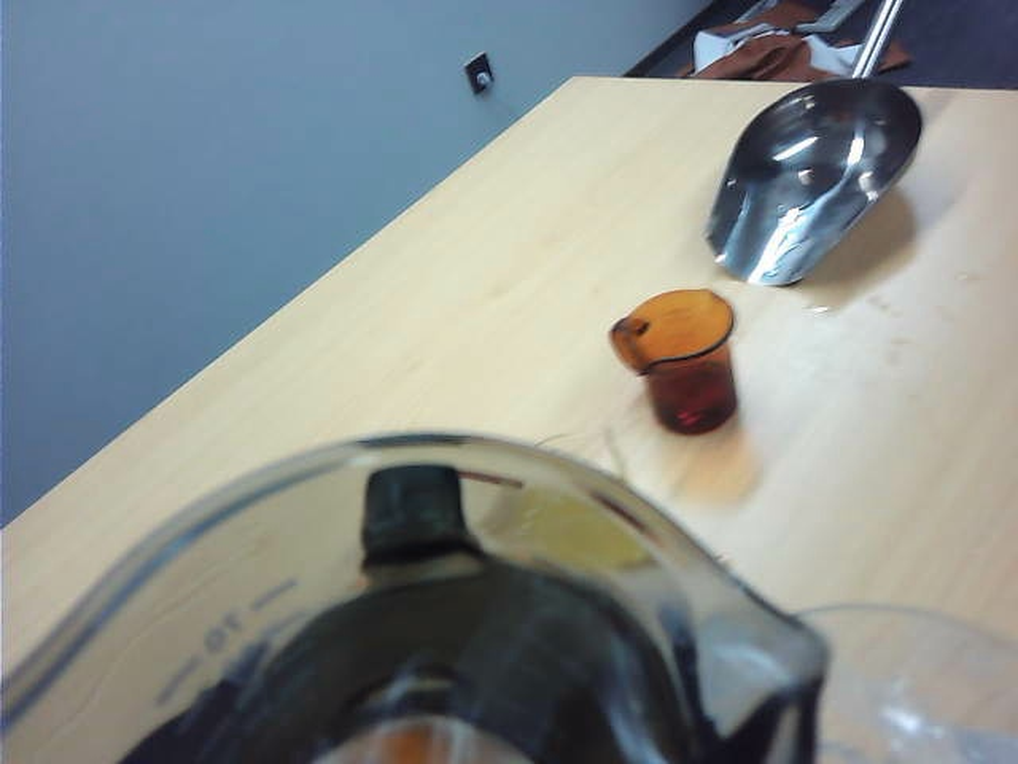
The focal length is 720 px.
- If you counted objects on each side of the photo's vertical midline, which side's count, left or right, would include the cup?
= right
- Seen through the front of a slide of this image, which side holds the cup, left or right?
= right
